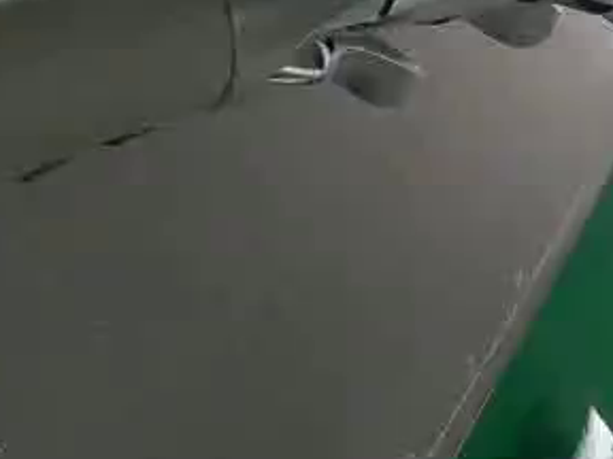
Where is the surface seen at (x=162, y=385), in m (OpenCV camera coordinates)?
(-0.037, 0.042, 0.260)

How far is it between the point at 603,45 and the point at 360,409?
0.802 ft

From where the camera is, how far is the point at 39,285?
23.6 cm

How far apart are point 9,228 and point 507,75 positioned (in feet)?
0.735

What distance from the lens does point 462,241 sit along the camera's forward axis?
1.181 feet

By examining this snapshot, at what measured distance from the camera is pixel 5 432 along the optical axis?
230mm

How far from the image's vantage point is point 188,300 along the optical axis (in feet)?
0.875

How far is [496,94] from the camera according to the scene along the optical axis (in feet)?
1.242

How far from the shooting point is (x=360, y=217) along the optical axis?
318 millimetres

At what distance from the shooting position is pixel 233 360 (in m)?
0.278

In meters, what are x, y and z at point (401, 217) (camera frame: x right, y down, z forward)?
(0.034, -0.004, 0.333)

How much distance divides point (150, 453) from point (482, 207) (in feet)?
0.567

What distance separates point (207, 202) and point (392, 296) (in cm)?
8.7

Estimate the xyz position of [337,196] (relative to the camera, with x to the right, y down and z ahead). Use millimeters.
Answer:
(11, -11, 309)

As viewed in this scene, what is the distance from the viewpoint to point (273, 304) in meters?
0.289

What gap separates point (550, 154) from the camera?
411 mm

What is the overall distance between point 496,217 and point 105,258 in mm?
183
